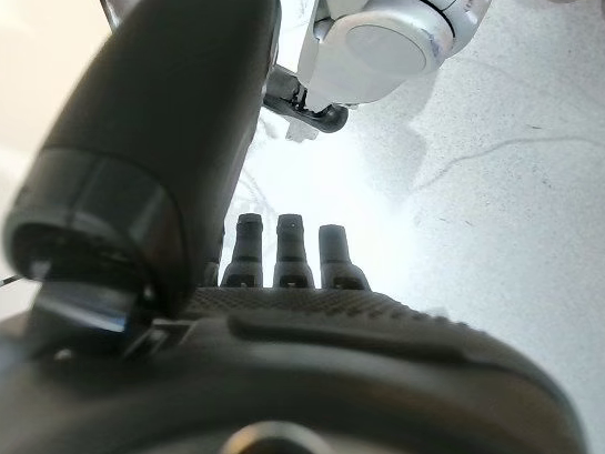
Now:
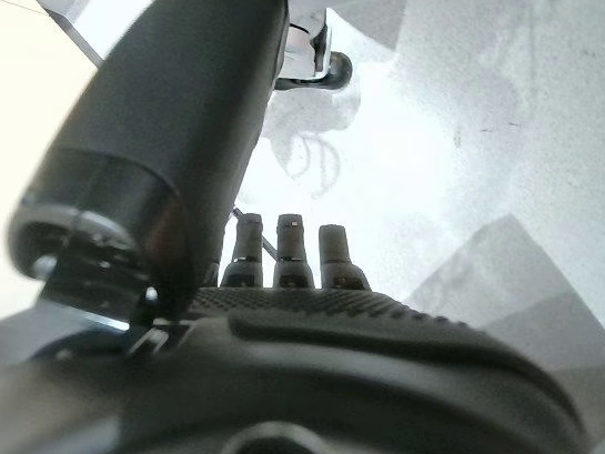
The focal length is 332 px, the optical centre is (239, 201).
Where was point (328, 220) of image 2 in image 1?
hidden
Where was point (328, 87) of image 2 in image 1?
[319, 125]
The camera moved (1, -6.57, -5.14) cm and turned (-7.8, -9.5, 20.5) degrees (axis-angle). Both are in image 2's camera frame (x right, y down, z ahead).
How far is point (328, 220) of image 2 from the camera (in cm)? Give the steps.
Match in image 1: hidden, so can't triangulate
Depth by eye: about 67.0 cm
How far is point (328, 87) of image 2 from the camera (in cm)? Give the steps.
Match in image 1: (319, 125)
Lens distortion: small
Without the rotation = (319, 125) rotated by (7.8, 9.5, -20.5) degrees = (340, 35)
Parallax in y = 35 - 87 = -52 px
Pixels from centre = 35 - 201 = -166 px
Depth = (focal length * move down - pixels from centre * move ahead) / parallax = (332 * (-6.57) - (-166) * (-5.14)) / (-52) = (-2181.24 - 853.24) / (-52) = -3034.48 / (-52) = 58.4 cm
